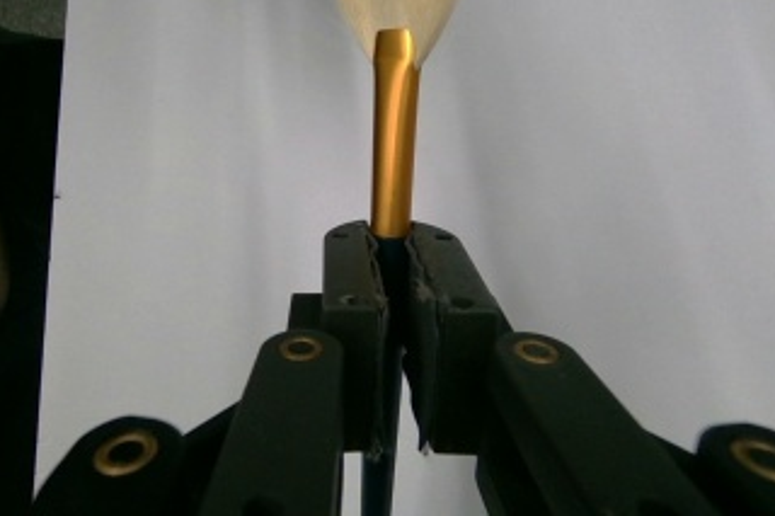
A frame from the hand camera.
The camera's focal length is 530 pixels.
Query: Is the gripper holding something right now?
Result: Yes, the gripper's jaws are closed around a thin handle.
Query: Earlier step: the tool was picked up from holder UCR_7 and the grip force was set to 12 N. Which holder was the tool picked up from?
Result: The tool was picked up from holder UCR_7.
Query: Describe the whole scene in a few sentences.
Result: A black two-fingered gripper holds what looks like a paintbrush, with a dark handle, a shiny gold metal sleeve and pale bristles at the top. Behind it is a plain white surface that looks like paper. A dark area runs along the left edge of the view.
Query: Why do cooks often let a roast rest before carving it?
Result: Resting helps the meat keep more of its juices when it is cut.
Query: Can u tell how long the gold ferrule at <395, 141> is
Round it.
Result: 0.04 metres or so.
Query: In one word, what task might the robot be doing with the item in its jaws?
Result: Painting
